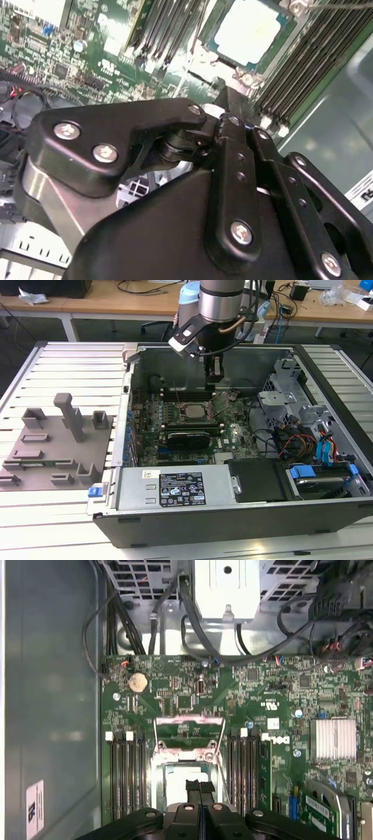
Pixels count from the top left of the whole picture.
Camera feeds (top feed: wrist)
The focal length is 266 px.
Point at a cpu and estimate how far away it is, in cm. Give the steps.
Position in the image: (247, 29)
Edge pixels: (230, 57), (264, 4)
Size in the image = sqrt((264 - 230)^2 + (57 - 4)^2) = 63 px
Actual size: about 4.9 cm
Distance = focal length * actual size / size in the image = 266 * 4.9 / 63 = 20.7 cm
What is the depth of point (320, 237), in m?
0.073
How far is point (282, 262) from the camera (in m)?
0.068
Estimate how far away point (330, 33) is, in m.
0.220
